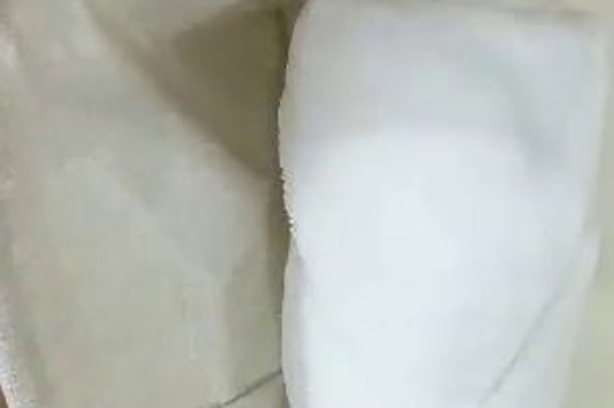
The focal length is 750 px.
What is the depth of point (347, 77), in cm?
16.5
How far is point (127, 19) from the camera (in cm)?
15.6
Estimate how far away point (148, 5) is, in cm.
15.4
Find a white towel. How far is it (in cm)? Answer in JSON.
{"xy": [436, 324], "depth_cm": 18.6}
